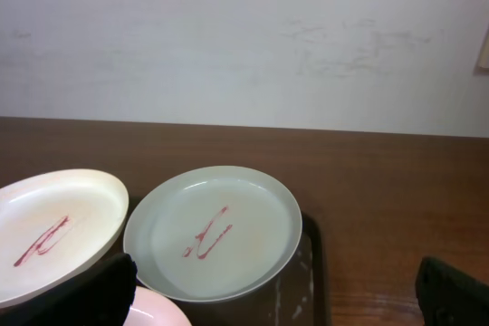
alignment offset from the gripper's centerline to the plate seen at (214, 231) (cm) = left by 7.0; down by 13.9
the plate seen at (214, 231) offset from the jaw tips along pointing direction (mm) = 199
